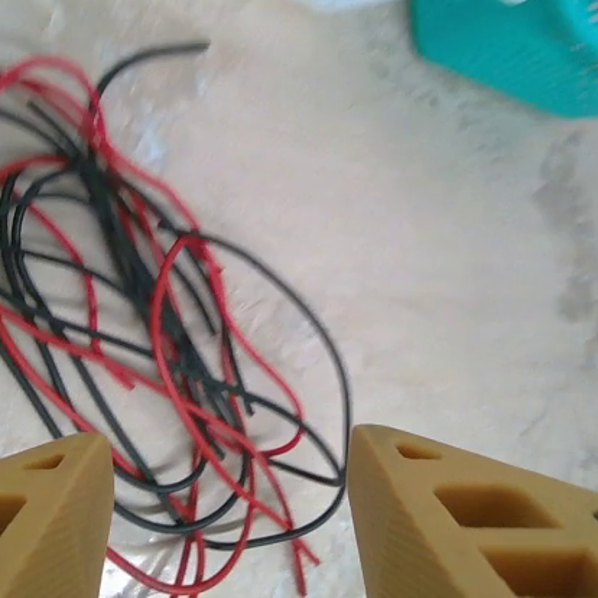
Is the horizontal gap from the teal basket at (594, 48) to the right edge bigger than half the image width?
no
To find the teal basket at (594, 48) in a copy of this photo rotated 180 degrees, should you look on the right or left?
left
